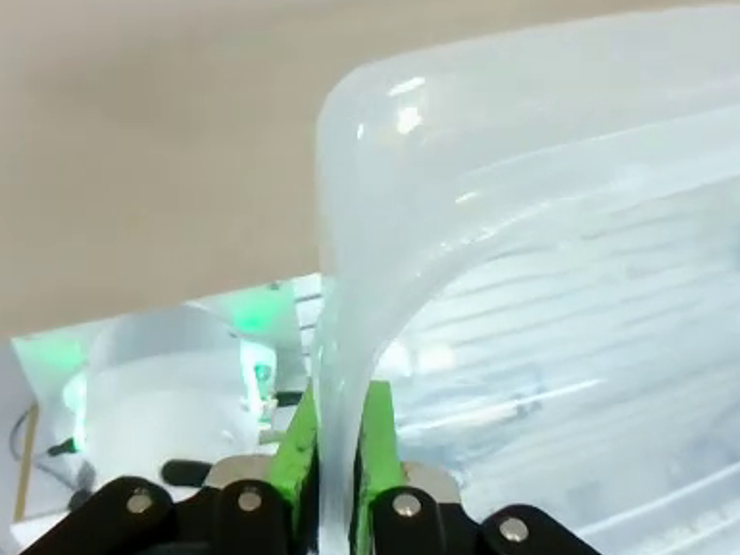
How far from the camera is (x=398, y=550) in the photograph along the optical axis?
3.94 inches

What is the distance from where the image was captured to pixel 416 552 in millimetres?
100

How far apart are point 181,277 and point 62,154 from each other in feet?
0.32

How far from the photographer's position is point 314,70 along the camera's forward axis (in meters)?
0.36

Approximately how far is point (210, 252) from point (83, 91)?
0.12 m

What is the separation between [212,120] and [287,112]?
0.04m

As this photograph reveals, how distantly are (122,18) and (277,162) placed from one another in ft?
0.38

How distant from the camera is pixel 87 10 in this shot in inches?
11.77

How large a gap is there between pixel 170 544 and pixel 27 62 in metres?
0.28

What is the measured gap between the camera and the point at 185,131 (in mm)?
348

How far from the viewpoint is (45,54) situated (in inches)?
11.76

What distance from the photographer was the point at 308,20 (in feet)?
1.15

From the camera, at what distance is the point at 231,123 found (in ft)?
1.17

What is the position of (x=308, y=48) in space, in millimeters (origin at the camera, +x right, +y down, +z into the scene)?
(-31, -122, 358)

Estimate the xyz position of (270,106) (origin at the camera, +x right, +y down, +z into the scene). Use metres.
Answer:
(-0.053, -0.092, 0.363)

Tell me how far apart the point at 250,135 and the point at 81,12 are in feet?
0.37

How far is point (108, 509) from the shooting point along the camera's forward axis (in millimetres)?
102

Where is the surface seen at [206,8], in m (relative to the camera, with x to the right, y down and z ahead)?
(-0.080, -0.135, 0.325)
